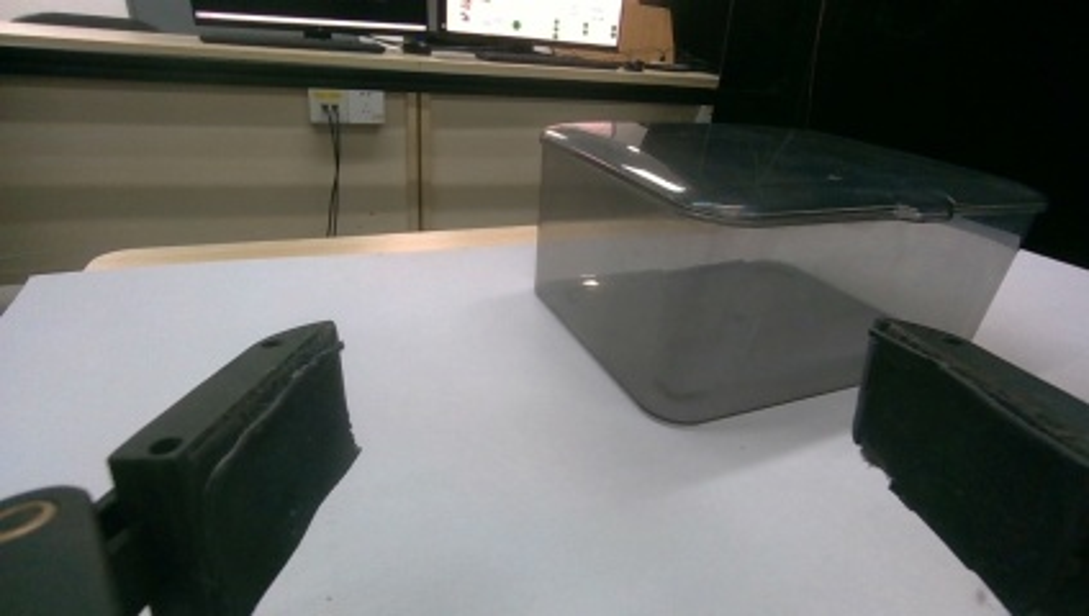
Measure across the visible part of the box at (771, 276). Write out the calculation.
Real span ≈ 25.6 cm
Edge pixels: (538, 266), (998, 286)
Span in pixels = √((998 - 538)² + (286 - 266)²) = 460 px
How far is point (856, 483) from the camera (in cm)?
22.9
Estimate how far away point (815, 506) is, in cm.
21.6
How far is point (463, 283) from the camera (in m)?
0.37
